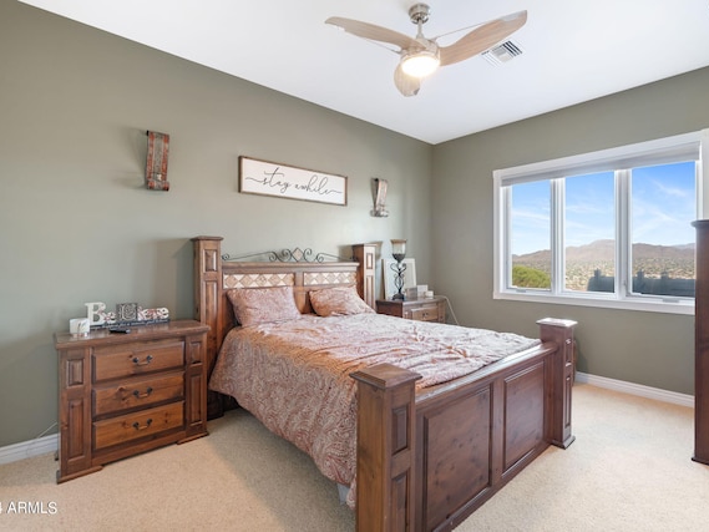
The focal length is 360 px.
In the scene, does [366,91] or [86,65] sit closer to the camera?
[86,65]

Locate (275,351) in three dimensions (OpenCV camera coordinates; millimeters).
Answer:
(-509, 561, 2347)

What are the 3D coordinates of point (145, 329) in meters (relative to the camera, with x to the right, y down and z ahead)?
(-1.47, 0.45, 2.57)

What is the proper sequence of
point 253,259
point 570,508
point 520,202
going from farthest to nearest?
point 520,202
point 253,259
point 570,508

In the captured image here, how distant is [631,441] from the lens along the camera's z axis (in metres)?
2.53

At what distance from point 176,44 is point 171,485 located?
3.15 m

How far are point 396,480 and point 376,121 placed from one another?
4.00 meters

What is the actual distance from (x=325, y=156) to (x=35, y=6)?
2451 millimetres

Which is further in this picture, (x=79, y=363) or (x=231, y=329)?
(x=231, y=329)

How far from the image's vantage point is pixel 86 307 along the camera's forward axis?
8.67ft

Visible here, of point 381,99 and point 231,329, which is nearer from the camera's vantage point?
point 231,329

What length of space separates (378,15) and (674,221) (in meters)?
3.30

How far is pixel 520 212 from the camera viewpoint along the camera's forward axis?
4437mm

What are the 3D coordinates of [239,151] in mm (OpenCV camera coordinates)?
(-1074, -1081, 3397)

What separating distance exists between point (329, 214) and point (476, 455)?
9.49 ft

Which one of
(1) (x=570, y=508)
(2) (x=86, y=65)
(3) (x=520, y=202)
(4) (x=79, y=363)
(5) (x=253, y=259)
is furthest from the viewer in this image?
(3) (x=520, y=202)

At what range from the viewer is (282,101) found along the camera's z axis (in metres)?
3.67

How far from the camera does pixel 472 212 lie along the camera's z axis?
4.76m

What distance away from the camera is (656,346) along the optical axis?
3315 mm

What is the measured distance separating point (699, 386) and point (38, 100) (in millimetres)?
4835

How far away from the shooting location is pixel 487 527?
1722 mm

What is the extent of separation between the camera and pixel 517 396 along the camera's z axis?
6.90 ft

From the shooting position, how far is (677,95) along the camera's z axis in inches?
125
